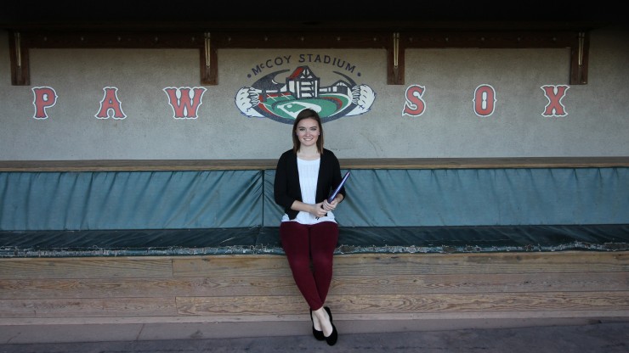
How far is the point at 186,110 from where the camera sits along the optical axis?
4125 millimetres

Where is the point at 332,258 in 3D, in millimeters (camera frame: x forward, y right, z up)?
(2572, 95, -426)

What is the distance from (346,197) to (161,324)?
1.34 meters

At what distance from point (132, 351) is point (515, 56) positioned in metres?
3.65

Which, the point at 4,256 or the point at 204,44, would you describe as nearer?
the point at 4,256

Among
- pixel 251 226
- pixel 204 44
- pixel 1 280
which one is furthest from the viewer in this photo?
pixel 204 44

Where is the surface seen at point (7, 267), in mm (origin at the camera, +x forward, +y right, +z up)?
(2645, -1640, -488)

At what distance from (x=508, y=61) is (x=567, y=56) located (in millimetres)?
495

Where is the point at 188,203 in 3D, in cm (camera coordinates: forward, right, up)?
(322, -82, -17)

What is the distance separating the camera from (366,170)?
10.7ft

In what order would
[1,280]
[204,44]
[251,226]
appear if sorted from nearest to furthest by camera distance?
[1,280] → [251,226] → [204,44]

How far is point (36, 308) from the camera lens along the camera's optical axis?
105 inches

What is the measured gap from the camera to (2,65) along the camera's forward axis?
13.2ft

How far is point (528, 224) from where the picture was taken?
3.20 m

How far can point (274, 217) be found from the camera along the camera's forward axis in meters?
3.19

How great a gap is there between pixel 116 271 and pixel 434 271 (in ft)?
5.64

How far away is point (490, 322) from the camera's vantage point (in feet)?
8.80

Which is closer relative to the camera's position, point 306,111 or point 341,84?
point 306,111

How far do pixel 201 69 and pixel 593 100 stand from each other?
3.32 metres

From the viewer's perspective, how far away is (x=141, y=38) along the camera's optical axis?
398cm

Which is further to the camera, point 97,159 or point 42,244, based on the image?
point 97,159

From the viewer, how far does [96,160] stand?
12.7 ft

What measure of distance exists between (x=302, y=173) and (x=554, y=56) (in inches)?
107
